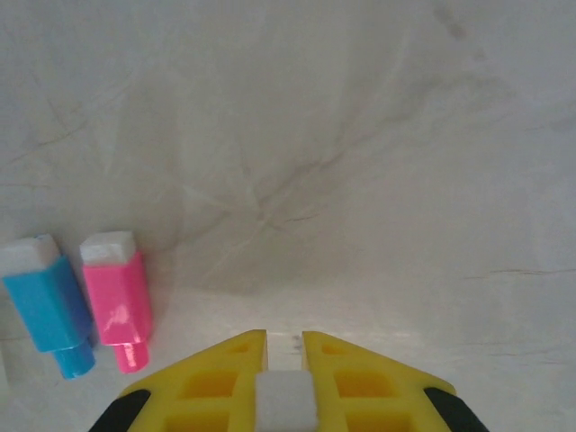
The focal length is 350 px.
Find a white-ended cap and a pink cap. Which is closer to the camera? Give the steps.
White-ended cap: pixel (285, 405), depth: about 5.6 cm
Pink cap: pixel (117, 297), depth: about 9.3 cm
Comparison: 5.6 < 9.3
Answer: white-ended cap
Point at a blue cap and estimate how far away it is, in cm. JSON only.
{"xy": [49, 301], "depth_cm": 9.2}
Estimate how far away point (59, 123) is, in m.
0.088
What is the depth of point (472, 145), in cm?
9.7
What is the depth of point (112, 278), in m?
0.091
